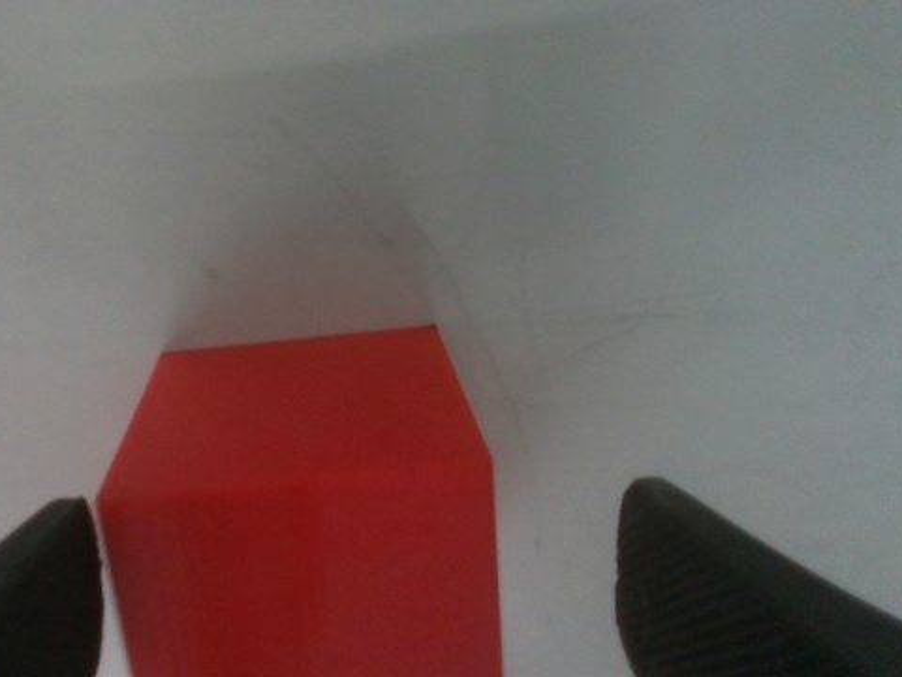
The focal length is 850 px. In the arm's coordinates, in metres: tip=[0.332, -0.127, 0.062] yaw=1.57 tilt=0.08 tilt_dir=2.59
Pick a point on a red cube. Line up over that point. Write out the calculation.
Red cube: at (301, 493)
Where the gripper would land: (374, 547)
Gap right in the image ≈ -0.009 m
Gap up in the image ≈ 0.014 m
Image right, in the arm's axes = (cos(yaw), sin(yaw)) = (cos(1.57), sin(1.57)) = (0.001, 1.000)
Image up, in the arm's axes = (-sin(yaw), cos(yaw)) = (-1.000, 0.001)
Move = gap right * image right + gap up * image up = -0.009 * (0.001, 1.000) + 0.014 * (-1.000, 0.001) = (-0.014, -0.009) m
Goal = tip + move = (0.332, -0.127) + (-0.014, -0.009) = (0.318, -0.136) m
Distance to move = sqrt((-0.014)^2 + (-0.009)^2) = 0.017 m
Lined up before the move (within 0.02 m)? 0.017 < 0.02, so yes
